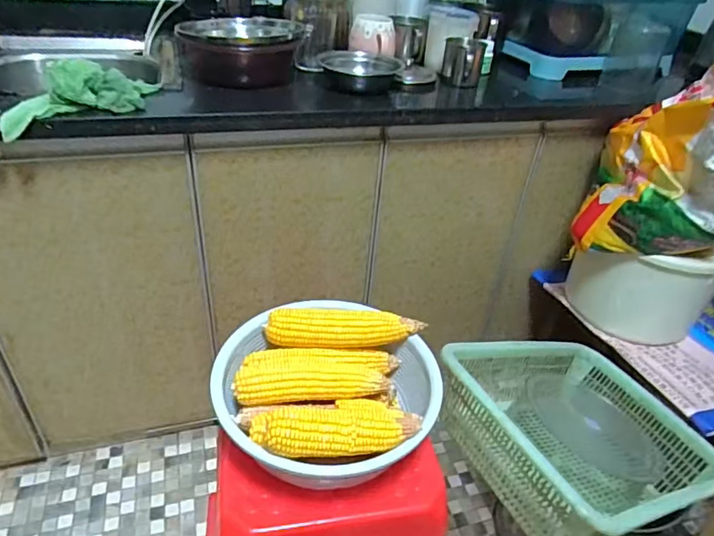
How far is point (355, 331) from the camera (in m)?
0.700
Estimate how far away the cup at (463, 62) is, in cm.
101.3
